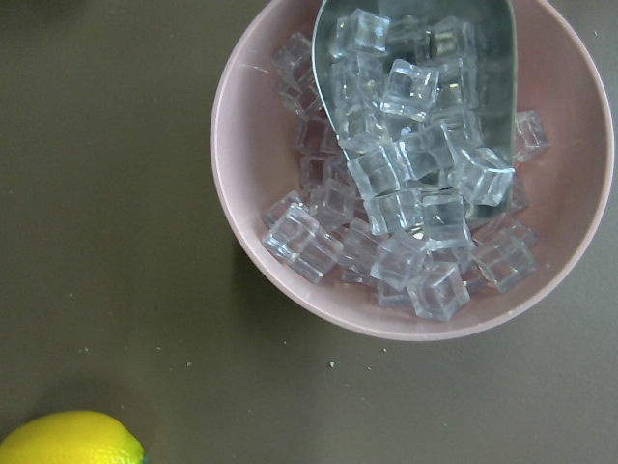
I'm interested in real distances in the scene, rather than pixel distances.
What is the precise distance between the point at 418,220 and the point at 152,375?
213 millimetres

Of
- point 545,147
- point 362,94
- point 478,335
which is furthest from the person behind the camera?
point 478,335

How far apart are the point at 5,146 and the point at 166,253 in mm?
148

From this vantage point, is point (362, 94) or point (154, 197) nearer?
point (362, 94)

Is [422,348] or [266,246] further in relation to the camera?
[422,348]

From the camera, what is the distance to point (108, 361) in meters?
0.31

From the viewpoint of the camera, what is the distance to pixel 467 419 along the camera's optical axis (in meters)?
0.30

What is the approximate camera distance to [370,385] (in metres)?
0.31

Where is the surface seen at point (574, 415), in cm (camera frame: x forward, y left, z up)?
(30.0, -17.8, -12.4)

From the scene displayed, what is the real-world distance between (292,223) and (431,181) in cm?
7.9

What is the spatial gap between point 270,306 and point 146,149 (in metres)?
0.15

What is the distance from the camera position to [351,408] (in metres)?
0.30

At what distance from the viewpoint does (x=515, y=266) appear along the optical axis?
23.7cm

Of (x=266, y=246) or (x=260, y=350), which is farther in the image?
(x=260, y=350)

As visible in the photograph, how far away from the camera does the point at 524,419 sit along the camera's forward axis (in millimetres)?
301

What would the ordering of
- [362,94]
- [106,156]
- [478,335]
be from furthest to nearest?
[106,156] → [478,335] → [362,94]

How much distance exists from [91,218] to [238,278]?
0.12 meters

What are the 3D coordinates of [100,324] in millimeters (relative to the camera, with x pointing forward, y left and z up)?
(316, 148, -66)

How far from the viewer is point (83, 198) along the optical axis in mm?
326

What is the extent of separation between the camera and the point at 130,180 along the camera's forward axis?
32.6cm

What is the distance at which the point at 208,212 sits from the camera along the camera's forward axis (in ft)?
1.05

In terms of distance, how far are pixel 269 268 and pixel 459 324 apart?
0.321ft

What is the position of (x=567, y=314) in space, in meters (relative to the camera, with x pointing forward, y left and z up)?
(0.307, -0.177, -0.058)
